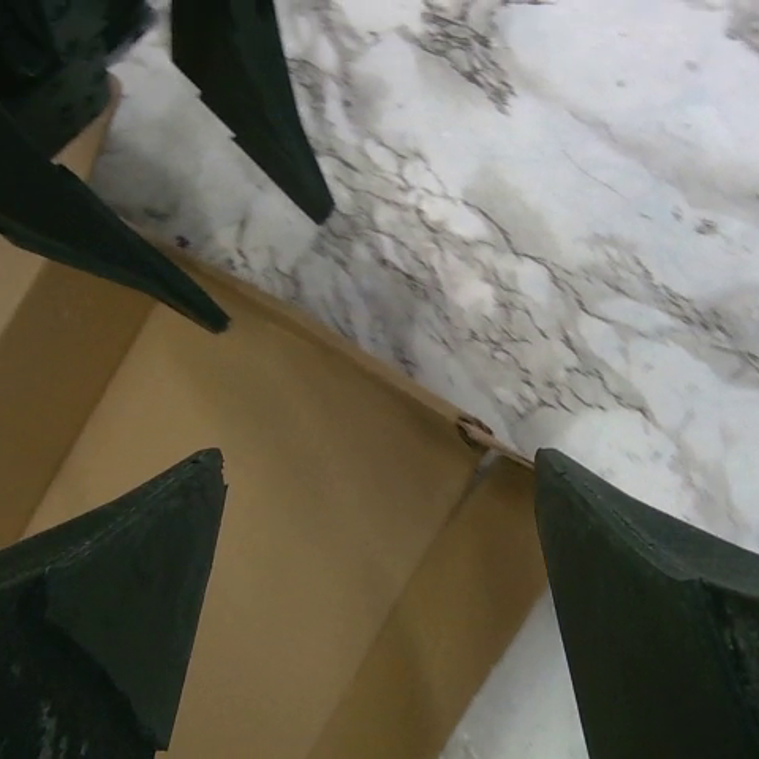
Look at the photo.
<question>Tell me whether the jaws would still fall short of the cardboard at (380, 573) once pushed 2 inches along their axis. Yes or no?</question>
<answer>no</answer>
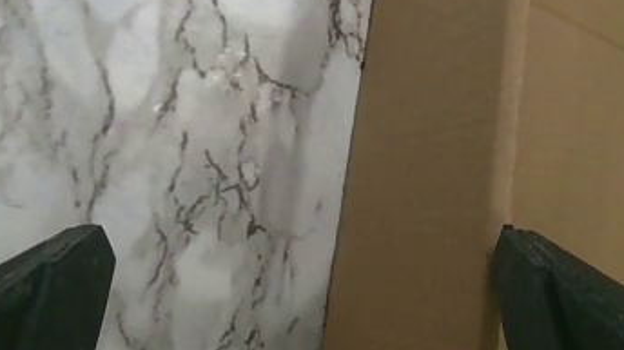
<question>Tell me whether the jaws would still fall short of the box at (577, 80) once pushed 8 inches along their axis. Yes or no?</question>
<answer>no</answer>
